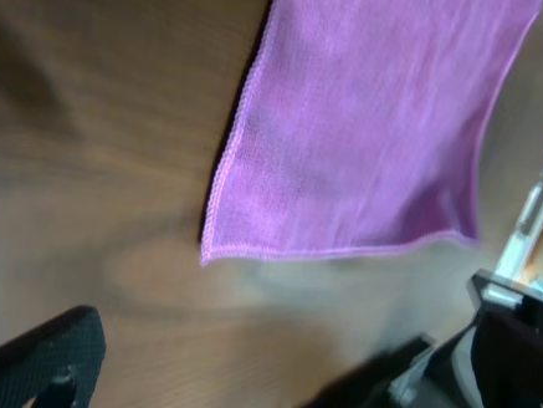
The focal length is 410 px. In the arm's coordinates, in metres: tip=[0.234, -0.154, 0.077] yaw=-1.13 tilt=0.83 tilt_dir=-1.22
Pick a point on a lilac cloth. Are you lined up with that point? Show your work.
Lilac cloth: at (346, 177)
Spot straight below the gripper: (103, 192)
Gap right in the picture ~ 0.151 m
Gap up in the picture ~ -0.051 m (as if seen from straight overhead; perspective puts the point's pixel above the landing spot)
Picture right, in the arm's axes = (cos(yaw), sin(yaw)) = (cos(-1.13), sin(-1.13)) = (0.427, -0.904)
Picture up, in the arm's axes = (-sin(yaw), cos(yaw)) = (0.904, 0.427)
Move = gap right * picture right + gap up * picture up = 0.151 * (0.427, -0.904) + (-0.051) * (0.904, 0.427) = (0.018, -0.158) m
Goal = tip + move = (0.234, -0.154) + (0.018, -0.158) = (0.252, -0.312) m
Distance to move = sqrt(0.018**2 + (-0.158)**2) = 0.159 m
Lined up (within 0.02 m)? 0.159 >= 0.02, so no
